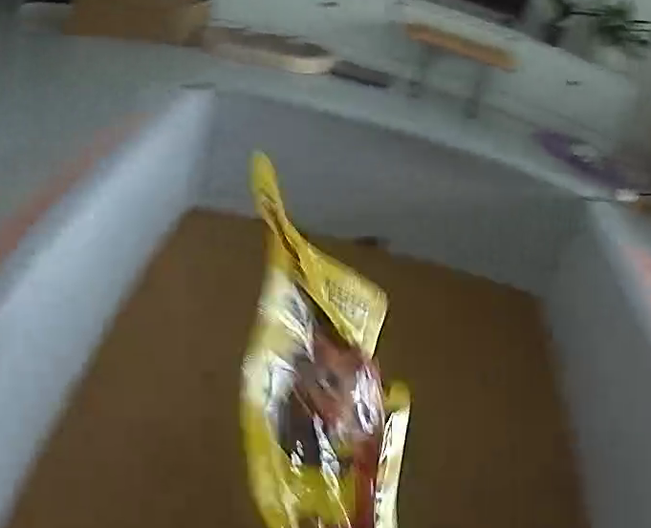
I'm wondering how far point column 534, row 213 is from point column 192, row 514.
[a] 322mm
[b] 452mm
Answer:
a
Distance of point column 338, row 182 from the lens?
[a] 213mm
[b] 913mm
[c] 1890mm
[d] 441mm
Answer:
d
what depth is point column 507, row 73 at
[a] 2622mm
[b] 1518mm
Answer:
a
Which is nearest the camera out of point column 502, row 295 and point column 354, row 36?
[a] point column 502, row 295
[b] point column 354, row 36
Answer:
a
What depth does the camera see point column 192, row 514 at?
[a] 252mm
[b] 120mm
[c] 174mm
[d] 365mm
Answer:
a
